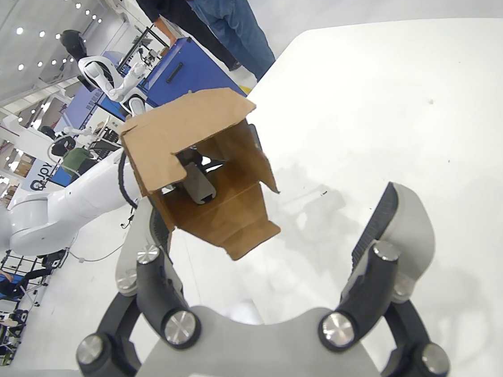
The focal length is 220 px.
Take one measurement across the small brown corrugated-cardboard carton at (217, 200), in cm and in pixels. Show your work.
Actual size ≈ 12.8 cm
Opposite edges: (178, 98), (240, 257)
Size in pixels = sqrt((240 - 178)^2 + (257 - 98)^2) = 171 px
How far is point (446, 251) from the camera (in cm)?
22.7
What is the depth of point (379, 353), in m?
0.22
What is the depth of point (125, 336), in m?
0.07
